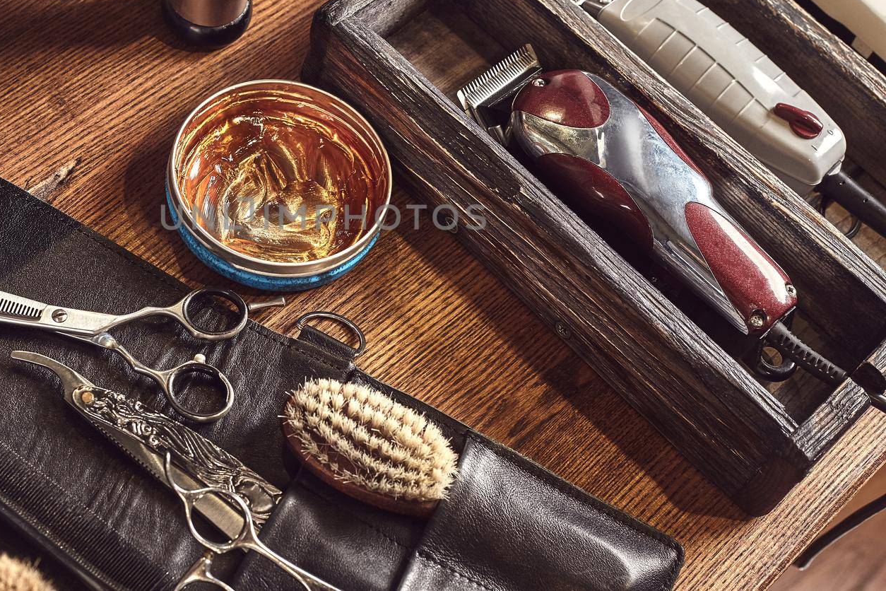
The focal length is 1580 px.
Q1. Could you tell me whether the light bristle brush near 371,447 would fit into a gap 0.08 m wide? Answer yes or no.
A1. Yes.

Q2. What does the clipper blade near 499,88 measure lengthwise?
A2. The overall length of the clipper blade near 499,88 works out to 0.046 m.

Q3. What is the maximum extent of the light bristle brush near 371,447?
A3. The object referred to as the light bristle brush near 371,447 is roughly 0.079 m long.

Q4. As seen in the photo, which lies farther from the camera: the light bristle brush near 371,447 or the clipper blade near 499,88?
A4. Of the pair the light bristle brush near 371,447 and the clipper blade near 499,88, the one farther out is the clipper blade.

